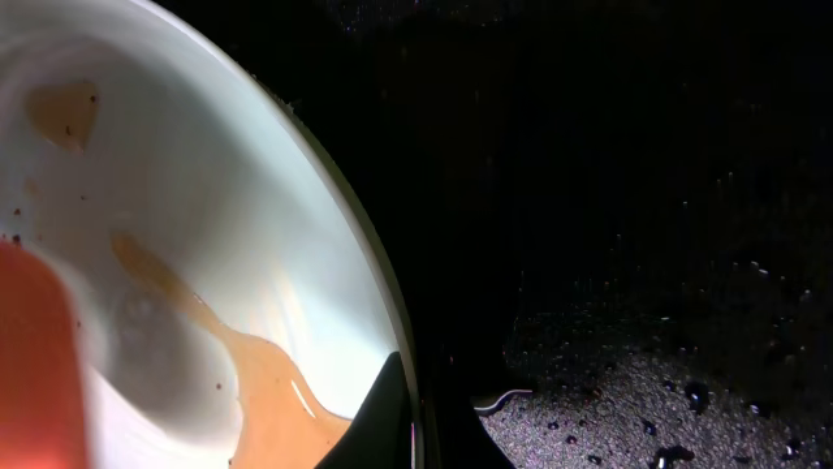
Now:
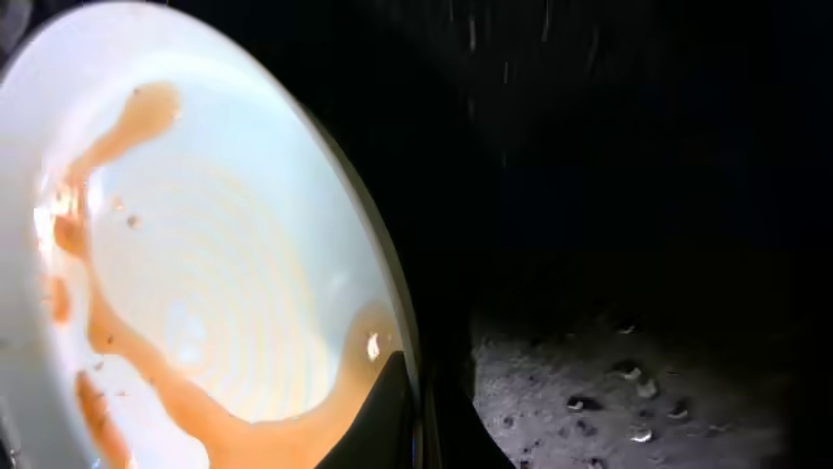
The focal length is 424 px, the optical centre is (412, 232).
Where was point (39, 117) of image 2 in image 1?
out of view
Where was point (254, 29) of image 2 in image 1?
out of view
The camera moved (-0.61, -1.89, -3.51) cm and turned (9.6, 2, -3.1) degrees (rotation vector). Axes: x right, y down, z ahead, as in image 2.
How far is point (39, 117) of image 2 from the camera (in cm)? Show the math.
Same point in image 1: out of view, so can't triangulate
Depth ≈ 12.3 cm
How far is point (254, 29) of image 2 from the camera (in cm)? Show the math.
Same point in image 1: out of view, so can't triangulate
Depth ≈ 13.2 cm
